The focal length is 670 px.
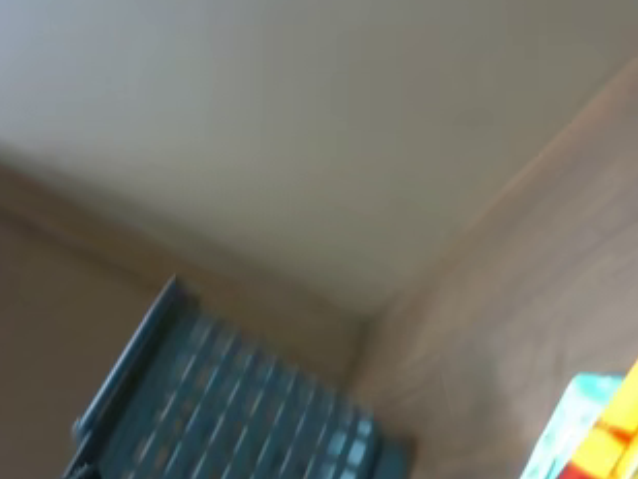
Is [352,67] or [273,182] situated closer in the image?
[352,67]

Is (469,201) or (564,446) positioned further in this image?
(469,201)

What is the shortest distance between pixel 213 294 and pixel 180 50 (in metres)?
0.44

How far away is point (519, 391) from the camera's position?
49.3 centimetres

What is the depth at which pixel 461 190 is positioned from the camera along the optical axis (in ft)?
2.72

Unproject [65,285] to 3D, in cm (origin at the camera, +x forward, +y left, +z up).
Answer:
(108.2, 37.4, -7.1)

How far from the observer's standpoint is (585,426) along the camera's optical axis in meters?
0.34

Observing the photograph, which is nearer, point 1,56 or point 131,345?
point 131,345

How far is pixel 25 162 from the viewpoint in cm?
114.5

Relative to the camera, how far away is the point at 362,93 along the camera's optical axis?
2.529 ft

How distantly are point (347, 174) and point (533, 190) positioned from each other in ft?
0.91

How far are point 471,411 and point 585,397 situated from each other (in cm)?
21.3

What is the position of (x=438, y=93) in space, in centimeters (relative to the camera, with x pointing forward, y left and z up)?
(72.7, -13.2, 15.9)

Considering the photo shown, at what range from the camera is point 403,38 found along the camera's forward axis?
0.69 m

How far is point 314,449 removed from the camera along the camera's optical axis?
617mm

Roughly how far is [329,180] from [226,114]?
6.09 inches

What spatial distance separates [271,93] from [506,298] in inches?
15.38

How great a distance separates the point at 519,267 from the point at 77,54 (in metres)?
0.62

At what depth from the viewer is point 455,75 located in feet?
2.30

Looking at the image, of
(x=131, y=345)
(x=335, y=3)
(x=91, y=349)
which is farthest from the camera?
(x=91, y=349)

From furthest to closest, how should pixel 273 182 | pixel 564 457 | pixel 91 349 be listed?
pixel 91 349 > pixel 273 182 > pixel 564 457

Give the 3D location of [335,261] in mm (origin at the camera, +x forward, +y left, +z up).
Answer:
(1049, -29, -34)

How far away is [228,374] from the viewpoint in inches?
24.29
